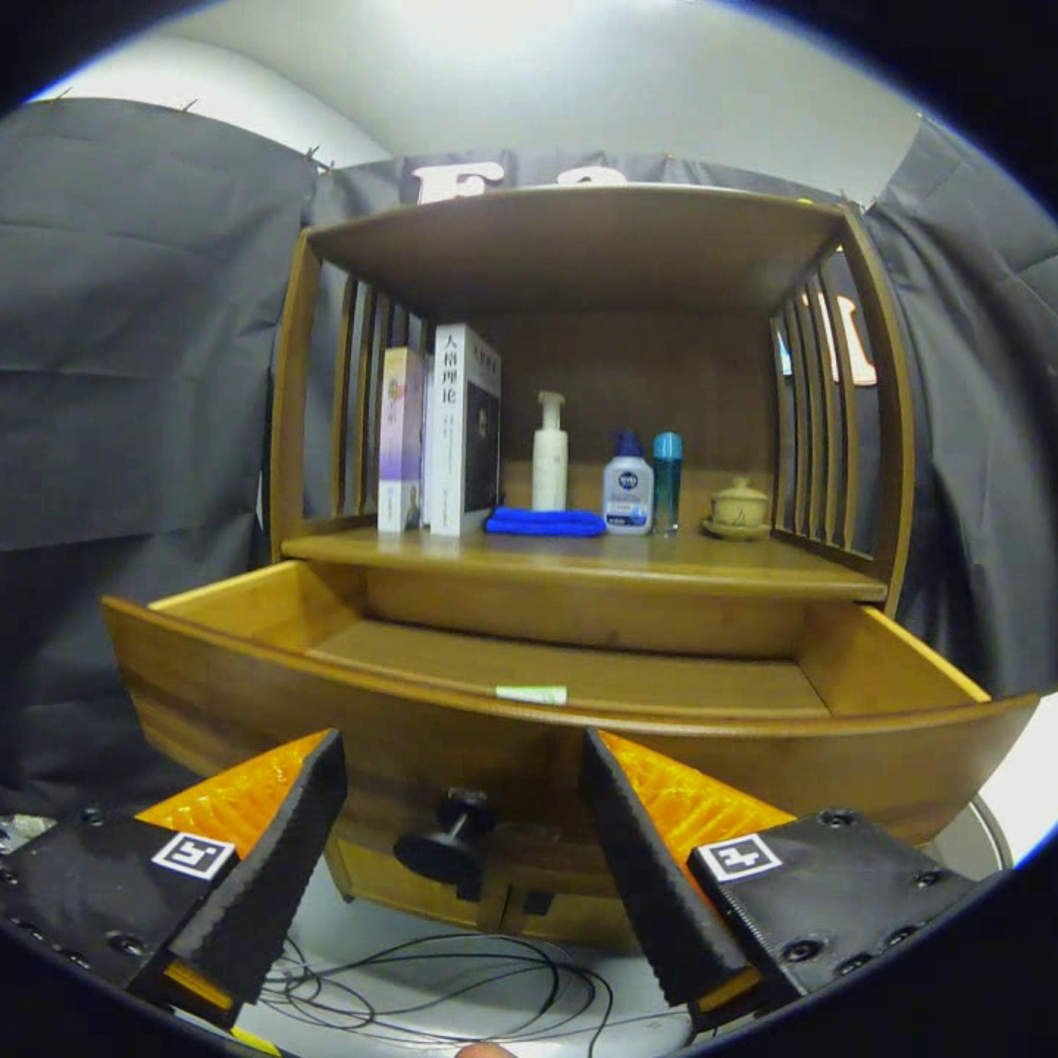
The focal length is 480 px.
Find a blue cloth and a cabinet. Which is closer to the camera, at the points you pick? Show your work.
Blue cloth: pixel (544, 520), depth ≈ 53.6 cm
Cabinet: pixel (582, 443), depth ≈ 66.7 cm
Compare the depths: 53.6 < 66.7
Closer to the camera: blue cloth
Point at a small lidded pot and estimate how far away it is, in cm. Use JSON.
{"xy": [739, 509], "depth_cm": 50.9}
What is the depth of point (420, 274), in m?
0.51
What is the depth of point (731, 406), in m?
0.59
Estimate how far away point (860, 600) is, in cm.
28.8
